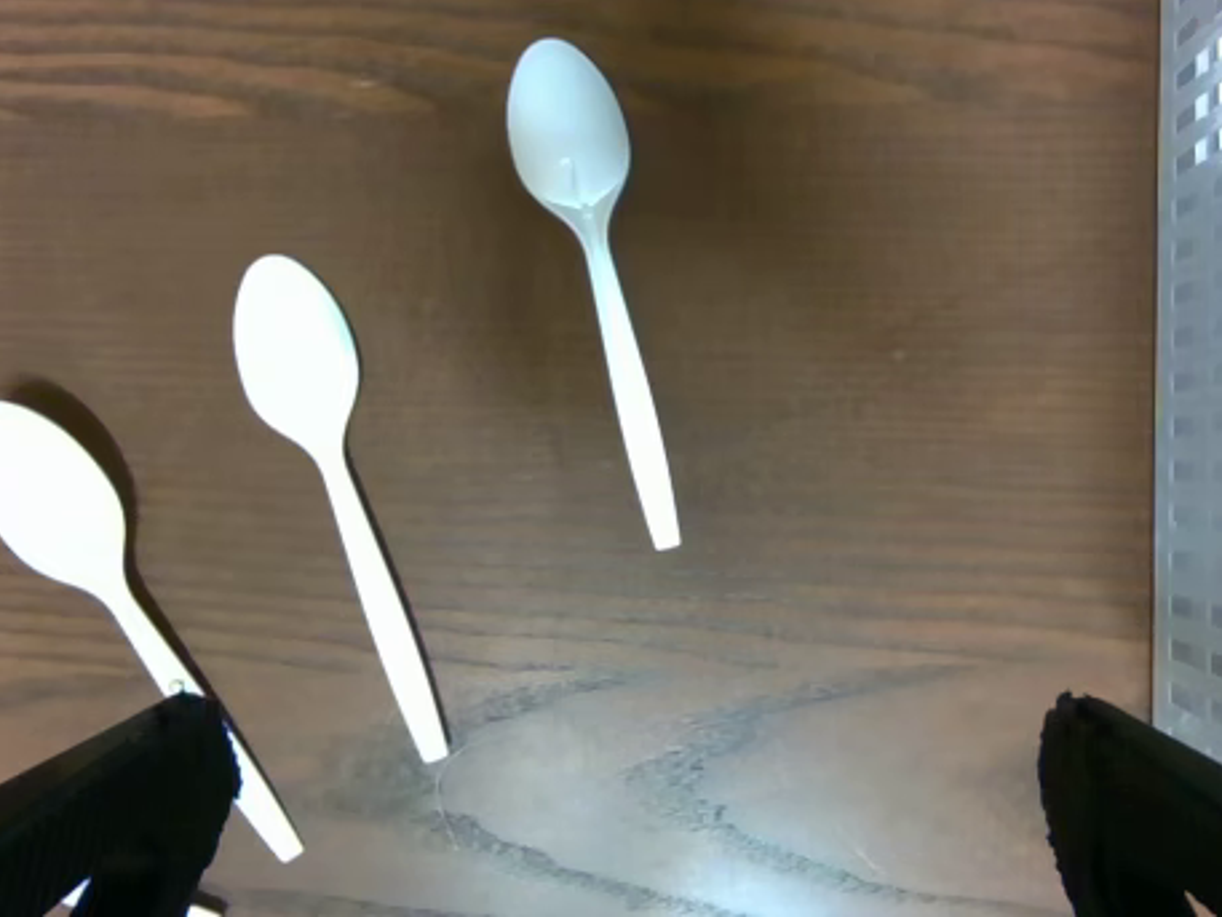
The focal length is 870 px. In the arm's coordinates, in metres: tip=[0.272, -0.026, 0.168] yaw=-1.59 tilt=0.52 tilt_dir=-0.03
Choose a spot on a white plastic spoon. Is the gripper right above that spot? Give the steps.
White plastic spoon: pixel (44, 490)
Where the gripper would land: (617, 582)
Error right in the picture ≈ -0.180 m
Error up in the picture ≈ 0.027 m
Picture right, in the arm's axes = (cos(yaw), sin(yaw)) = (cos(-1.59), sin(-1.59)) = (-0.019, -1.000)
Picture up, in the arm's axes = (-sin(yaw), cos(yaw)) = (1.000, -0.019)
Move = error right × picture right + error up × picture up = -0.180 × (-0.019, -1.000) + 0.027 × (1.000, -0.019) = (0.030, 0.179) m
New position = tip + move = (0.272, -0.026) + (0.030, 0.179) = (0.302, 0.153) m
Length of the move = √(0.030² + 0.179²) = 0.181 m
Lined up (within 0.02 m)? 0.181 ≥ 0.02, so no
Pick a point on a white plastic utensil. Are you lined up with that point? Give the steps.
White plastic utensil: pixel (568, 129)
Where the gripper would land: (617, 582)
Error right in the picture ≈ -0.017 m
Error up in the picture ≈ 0.144 m
Picture right, in the arm's axes = (cos(yaw), sin(yaw)) = (cos(-1.59), sin(-1.59)) = (-0.019, -1.000)
Picture up, in the arm's axes = (-sin(yaw), cos(yaw)) = (1.000, -0.019)
Move = error right × picture right + error up × picture up = -0.017 × (-0.019, -1.000) + 0.144 × (1.000, -0.019) = (0.144, 0.014) m
New position = tip + move = (0.272, -0.026) + (0.144, 0.014) = (0.416, -0.012) m
Length of the move = √(0.144² + 0.014²) = 0.145 m
Lined up (within 0.02 m)? 0.145 ≥ 0.02, so no
